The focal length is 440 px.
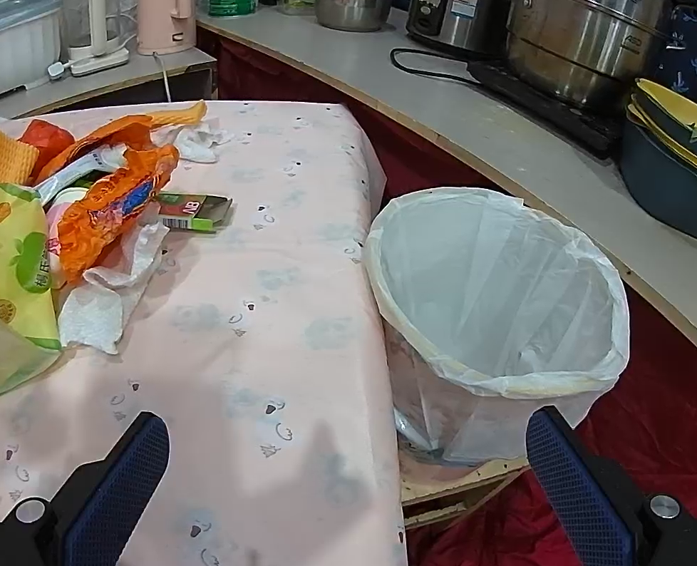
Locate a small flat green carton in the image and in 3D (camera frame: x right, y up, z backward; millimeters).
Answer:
(198, 212), at (-135, 64, -378)

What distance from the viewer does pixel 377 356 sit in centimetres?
31.2

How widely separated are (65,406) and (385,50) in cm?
81.0

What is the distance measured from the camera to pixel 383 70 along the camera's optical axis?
0.69 meters

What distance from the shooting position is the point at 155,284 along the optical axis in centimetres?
33.6

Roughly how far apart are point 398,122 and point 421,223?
0.21m

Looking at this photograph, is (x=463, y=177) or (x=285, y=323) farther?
(x=463, y=177)

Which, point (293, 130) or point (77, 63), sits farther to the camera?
point (77, 63)

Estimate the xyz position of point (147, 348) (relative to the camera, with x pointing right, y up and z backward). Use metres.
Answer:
(-0.143, -0.046, -0.290)

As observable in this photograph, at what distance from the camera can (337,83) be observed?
0.63m

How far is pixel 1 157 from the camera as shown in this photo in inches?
12.57

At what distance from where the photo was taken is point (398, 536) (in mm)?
226

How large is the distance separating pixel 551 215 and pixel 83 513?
1.568 ft

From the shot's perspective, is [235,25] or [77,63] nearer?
[77,63]

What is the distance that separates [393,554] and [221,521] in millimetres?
99

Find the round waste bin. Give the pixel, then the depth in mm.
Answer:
[497, 314], 519 mm

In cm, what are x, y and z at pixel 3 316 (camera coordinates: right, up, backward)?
(-25.1, -2.2, -24.8)

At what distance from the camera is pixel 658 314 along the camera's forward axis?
0.43m

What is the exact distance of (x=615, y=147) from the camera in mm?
548
